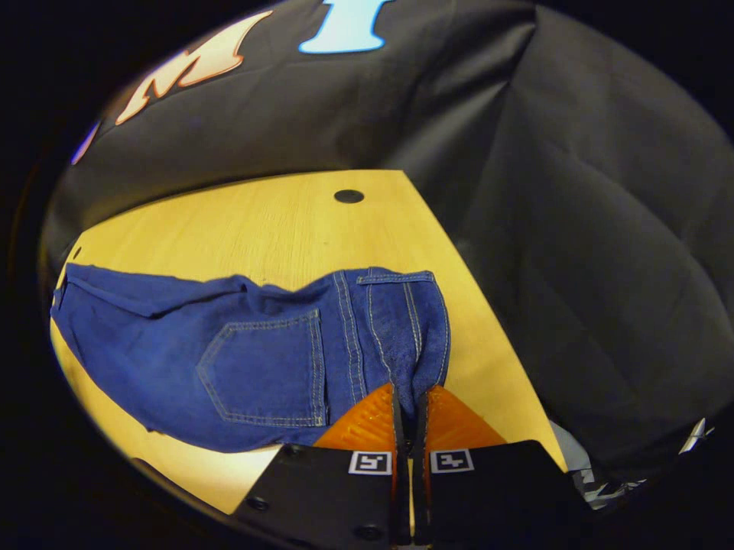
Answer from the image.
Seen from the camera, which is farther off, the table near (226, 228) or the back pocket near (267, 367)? The table
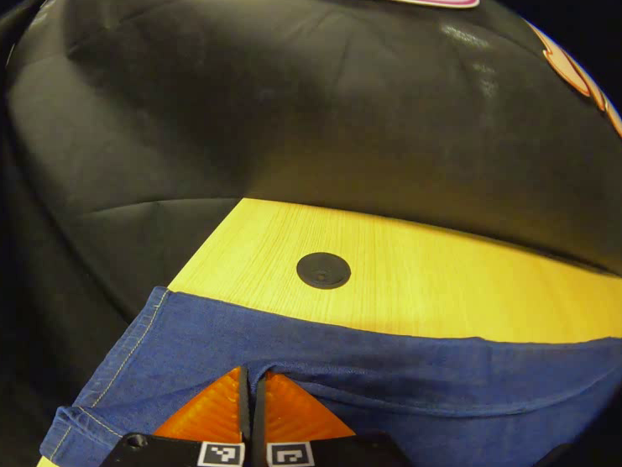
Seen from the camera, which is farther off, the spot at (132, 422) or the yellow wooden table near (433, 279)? The yellow wooden table near (433, 279)
